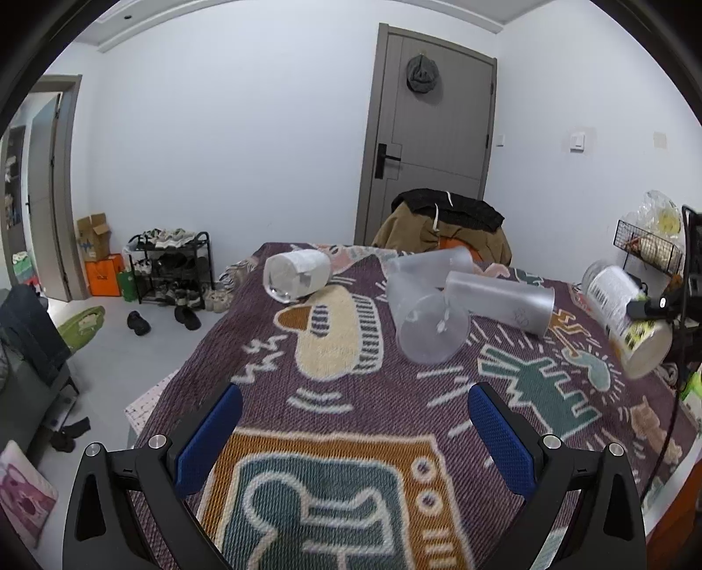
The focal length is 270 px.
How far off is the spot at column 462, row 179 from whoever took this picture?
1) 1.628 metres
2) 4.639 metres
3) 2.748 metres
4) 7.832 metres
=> 1
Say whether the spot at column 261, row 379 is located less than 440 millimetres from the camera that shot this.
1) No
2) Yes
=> 2
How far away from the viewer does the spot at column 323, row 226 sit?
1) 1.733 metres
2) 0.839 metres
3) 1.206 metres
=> 1
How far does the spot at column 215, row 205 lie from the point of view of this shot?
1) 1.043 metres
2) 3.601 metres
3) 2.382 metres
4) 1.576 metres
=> 4
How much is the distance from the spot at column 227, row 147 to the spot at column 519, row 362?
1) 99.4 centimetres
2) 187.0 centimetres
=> 2
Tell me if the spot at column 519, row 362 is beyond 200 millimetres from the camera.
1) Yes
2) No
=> 1
